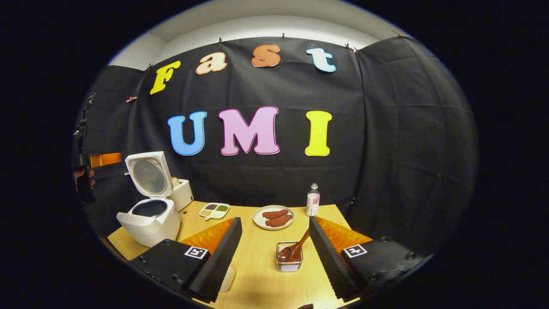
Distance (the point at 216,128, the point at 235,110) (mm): 174
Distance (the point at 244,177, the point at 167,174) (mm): 462
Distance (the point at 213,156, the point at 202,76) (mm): 655
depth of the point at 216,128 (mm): 774
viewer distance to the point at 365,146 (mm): 803
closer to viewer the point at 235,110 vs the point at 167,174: point at 167,174
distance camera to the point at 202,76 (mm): 699
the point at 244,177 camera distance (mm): 826
